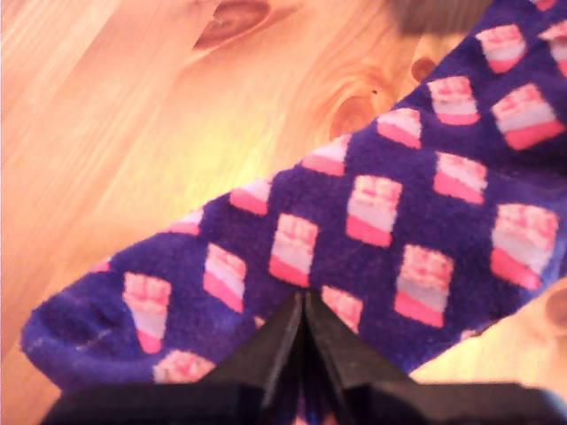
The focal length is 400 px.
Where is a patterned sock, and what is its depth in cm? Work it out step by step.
Location: (423, 221)
Edges: (289, 169), (419, 364)
Span in the image = √((419 - 289)² + (364 - 169)²) = 234 px
Physical span ≈ 7.2 cm
Depth = focal length × physical span / span in the image = 400 × 7.2 / 234 = 12.3 cm
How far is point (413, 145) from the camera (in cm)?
13.4
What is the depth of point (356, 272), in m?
0.123
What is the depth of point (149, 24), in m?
0.187
